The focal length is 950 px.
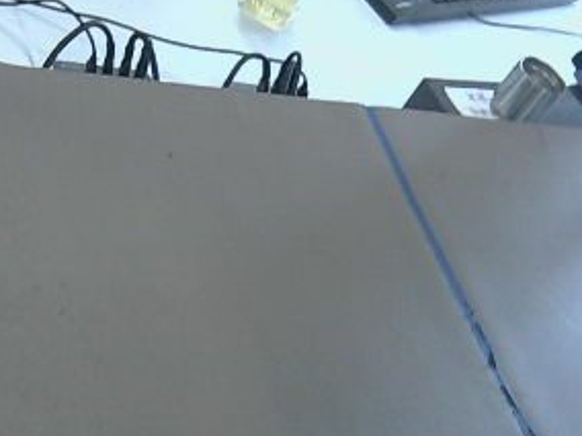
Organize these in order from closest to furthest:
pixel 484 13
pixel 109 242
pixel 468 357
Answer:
pixel 109 242, pixel 468 357, pixel 484 13

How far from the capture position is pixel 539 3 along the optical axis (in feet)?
4.60

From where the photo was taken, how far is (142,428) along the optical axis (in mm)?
530

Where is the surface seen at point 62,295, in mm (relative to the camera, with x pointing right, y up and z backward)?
(-138, -47, -567)

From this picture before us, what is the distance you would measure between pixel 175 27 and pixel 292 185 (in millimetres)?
317

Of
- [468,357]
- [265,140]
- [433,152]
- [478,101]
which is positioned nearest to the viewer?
[468,357]

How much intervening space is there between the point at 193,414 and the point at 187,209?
0.17 m

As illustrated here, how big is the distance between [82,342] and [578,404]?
1.259ft

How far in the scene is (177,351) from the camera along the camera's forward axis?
0.58 m

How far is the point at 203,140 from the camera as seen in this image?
0.72m

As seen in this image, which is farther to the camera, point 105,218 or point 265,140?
point 265,140

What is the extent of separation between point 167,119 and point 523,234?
32.7 cm

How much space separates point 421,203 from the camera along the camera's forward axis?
79.8 centimetres

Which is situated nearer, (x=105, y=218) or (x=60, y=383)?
(x=60, y=383)

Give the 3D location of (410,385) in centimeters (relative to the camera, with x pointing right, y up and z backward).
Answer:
(8.2, -11.5, -65.3)

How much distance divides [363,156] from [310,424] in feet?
0.93

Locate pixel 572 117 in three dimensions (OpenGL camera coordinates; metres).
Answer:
(0.309, 0.109, -1.091)

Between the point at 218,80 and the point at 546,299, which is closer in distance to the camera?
the point at 546,299

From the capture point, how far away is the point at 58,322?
553mm

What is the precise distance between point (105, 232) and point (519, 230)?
386 mm

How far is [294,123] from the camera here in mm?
789

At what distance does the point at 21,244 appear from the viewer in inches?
22.76

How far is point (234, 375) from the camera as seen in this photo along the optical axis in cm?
58.7
